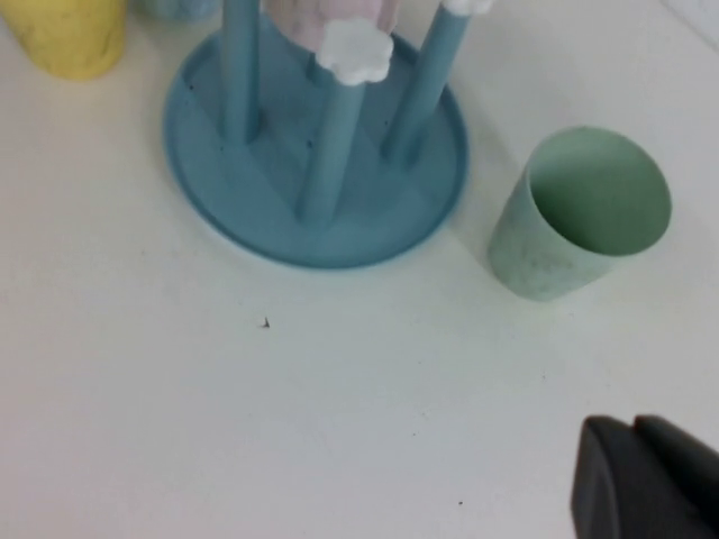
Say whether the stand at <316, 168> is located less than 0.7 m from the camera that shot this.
yes
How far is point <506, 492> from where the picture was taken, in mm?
370 mm
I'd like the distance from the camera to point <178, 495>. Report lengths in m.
0.338 m
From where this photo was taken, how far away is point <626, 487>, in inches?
3.6 in
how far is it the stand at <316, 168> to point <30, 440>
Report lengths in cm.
19.5 cm
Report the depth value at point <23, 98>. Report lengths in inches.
15.9 in
